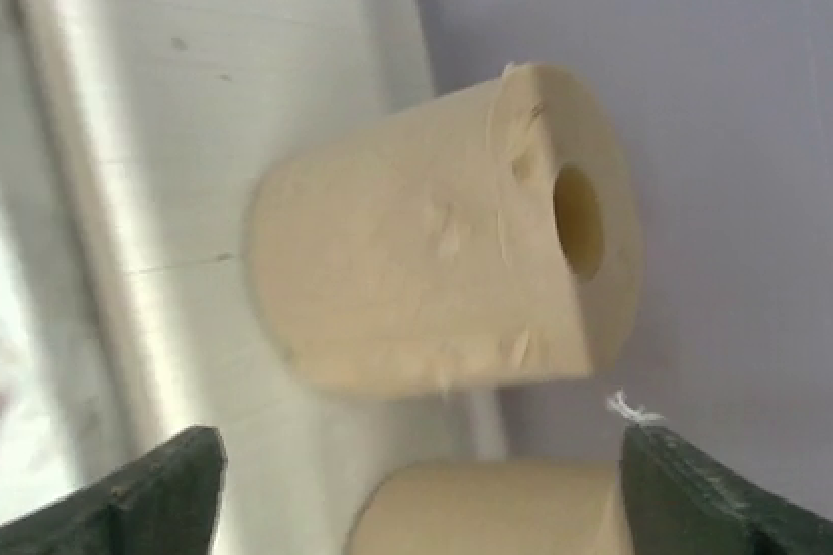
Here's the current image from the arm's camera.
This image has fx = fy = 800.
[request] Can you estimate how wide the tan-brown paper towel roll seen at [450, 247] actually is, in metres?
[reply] 0.097 m
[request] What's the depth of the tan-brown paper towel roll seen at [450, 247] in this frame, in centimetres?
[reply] 25.1 cm
